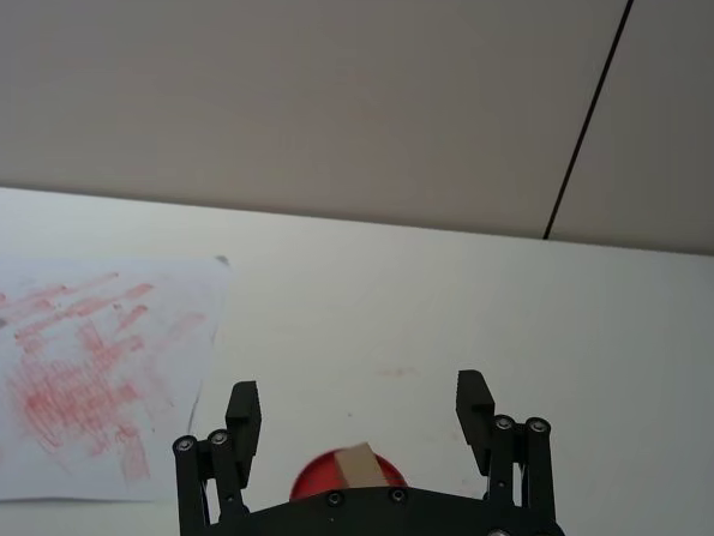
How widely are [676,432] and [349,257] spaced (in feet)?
0.861

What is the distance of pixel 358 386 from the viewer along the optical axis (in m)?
0.316

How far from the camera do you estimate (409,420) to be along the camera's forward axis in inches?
11.83

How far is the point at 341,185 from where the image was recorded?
434mm

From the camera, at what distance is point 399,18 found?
342mm

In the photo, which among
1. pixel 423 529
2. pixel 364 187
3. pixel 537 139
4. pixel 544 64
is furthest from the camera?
pixel 364 187

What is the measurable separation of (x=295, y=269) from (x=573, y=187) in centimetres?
24.9

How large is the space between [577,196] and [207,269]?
1.065 feet

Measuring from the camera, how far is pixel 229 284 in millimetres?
375

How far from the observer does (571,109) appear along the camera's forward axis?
37.0cm

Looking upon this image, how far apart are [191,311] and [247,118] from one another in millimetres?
172

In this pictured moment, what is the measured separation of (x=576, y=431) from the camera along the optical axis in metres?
0.303

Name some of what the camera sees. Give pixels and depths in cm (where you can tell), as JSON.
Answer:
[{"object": "stamp", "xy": [359, 467]}, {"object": "table", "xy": [443, 293], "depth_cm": 38.4}, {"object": "paper", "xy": [72, 378], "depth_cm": 30.2}]

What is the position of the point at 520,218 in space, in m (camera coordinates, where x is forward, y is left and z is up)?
(0.436, -0.149, 0.045)

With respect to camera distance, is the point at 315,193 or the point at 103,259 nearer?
the point at 103,259

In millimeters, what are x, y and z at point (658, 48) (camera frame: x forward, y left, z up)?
(337, -213, 156)

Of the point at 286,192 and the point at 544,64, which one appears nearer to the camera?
the point at 544,64

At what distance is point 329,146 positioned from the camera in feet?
1.352
